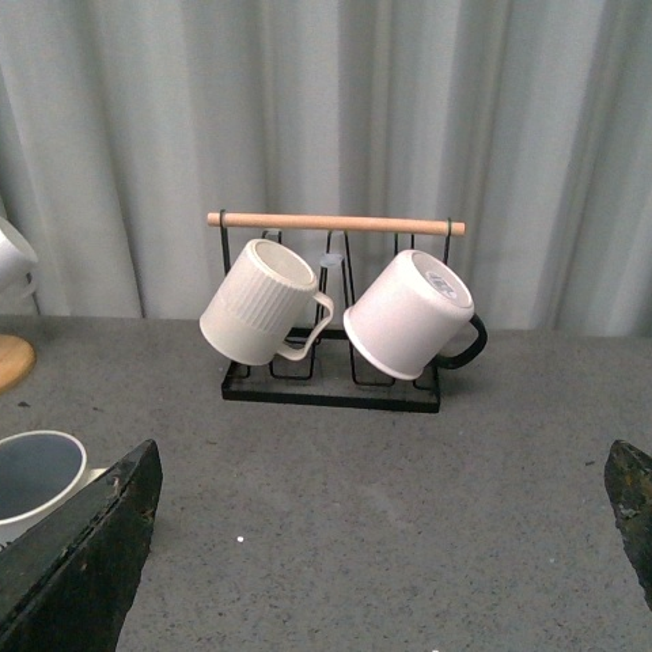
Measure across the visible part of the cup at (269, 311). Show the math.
Actual size ≈ 11.6 cm
Endpoints: (237, 362), (302, 260)
Apparent size = √((302 − 237)² + (362 − 260)²) = 121 px
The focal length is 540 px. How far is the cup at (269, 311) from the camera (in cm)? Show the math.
Depth = focal length × actual size ÷ apparent size = 540 × 11.6 ÷ 121 = 51.8 cm
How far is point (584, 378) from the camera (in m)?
0.606
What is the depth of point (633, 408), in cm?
55.9
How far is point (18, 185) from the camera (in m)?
0.649
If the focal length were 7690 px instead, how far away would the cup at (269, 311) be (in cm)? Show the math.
Depth = focal length × actual size ÷ apparent size = 7690 × 11.6 ÷ 121 = 737.2 cm
